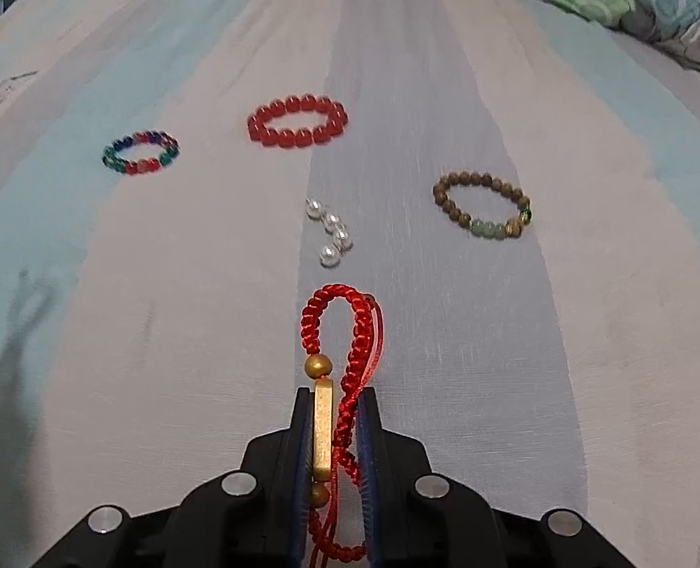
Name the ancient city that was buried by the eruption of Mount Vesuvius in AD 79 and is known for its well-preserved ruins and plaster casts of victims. Pompeii
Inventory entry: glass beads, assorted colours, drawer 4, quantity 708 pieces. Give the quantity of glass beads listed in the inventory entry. 708 pieces
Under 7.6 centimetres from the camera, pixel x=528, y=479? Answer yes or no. no
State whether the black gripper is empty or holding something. The gripper is holding something.
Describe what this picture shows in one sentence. A black gripper holds a red braided cord bracelet with gold-coloured beads above a striped cloth, where three beaded bracelets and a small group of white pearl-like beads lie.
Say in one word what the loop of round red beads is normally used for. Adornment
